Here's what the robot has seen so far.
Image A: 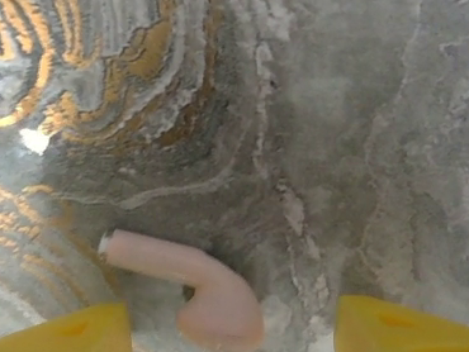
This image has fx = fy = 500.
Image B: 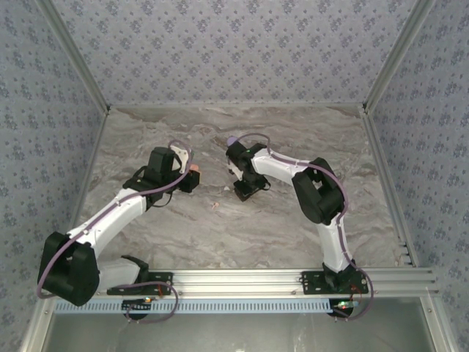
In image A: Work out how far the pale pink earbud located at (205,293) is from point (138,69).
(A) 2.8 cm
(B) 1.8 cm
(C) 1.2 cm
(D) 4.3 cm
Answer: D
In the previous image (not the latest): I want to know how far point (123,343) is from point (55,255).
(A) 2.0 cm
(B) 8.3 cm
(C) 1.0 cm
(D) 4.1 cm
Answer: A
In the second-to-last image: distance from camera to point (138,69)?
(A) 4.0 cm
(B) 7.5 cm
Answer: B
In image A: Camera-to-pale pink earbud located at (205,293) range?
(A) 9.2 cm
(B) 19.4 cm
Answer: A
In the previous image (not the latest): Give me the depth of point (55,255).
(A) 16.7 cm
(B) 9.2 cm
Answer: B
